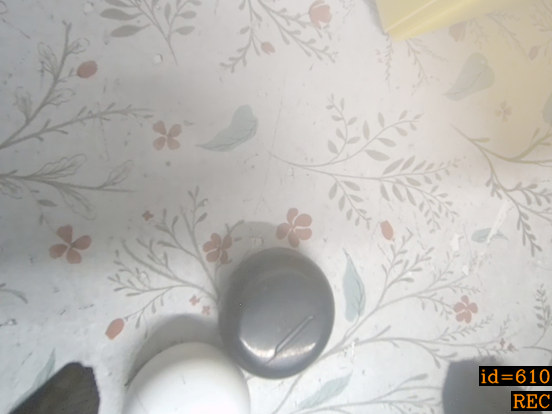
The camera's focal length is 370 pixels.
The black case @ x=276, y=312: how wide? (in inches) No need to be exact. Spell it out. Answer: two inches
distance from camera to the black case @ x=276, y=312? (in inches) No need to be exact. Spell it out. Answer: six inches
